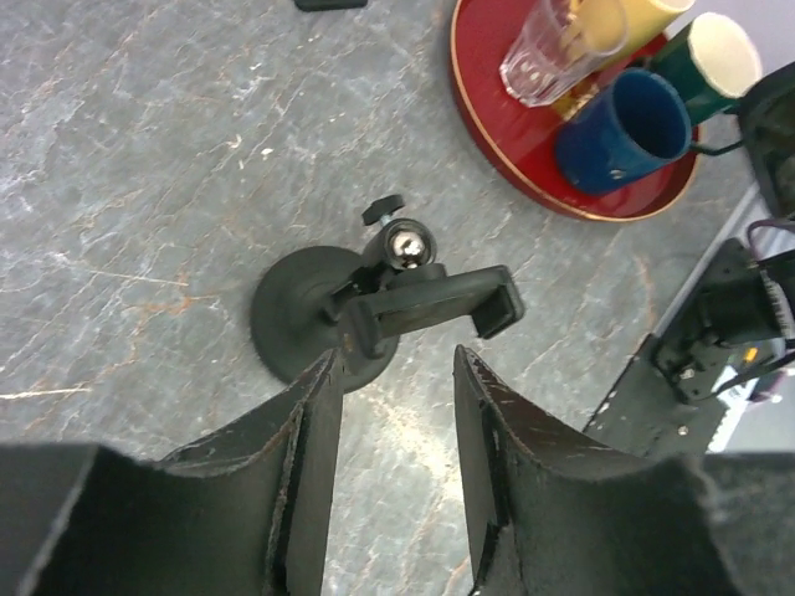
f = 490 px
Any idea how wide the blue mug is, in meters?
0.081m

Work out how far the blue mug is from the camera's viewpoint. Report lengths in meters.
0.395m

